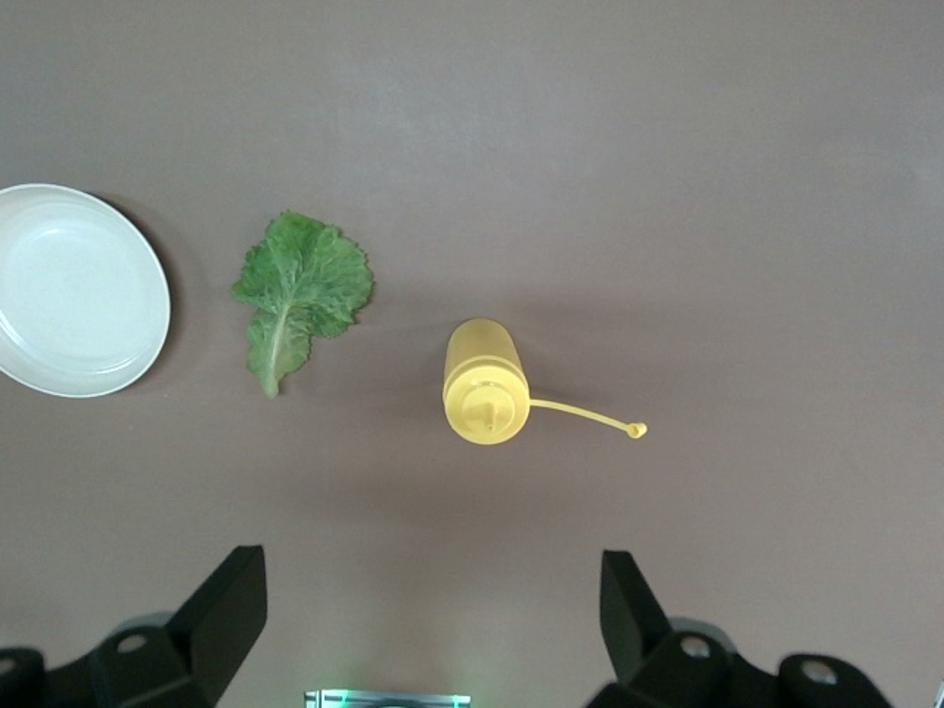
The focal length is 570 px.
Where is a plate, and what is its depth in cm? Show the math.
Position in the image: (83, 283)
Edges: (85, 193), (85, 396)
Size in the image = 396 − 193 = 203 px
Real size ≈ 19.4 cm
Distance = focal length × real size ÷ size in the image = 570 × 19.4 ÷ 203 = 54.5 cm
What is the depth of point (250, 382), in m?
0.578
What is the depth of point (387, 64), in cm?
50.4
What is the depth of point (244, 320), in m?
0.562
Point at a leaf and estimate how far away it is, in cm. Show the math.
Position in the image: (306, 276)
Edges: (248, 332), (349, 238)
Size in the image = √((349 − 248)² + (332 − 238)²) = 138 px
Real size ≈ 13.5 cm
Distance = focal length × real size ÷ size in the image = 570 × 13.5 ÷ 138 = 55.8 cm
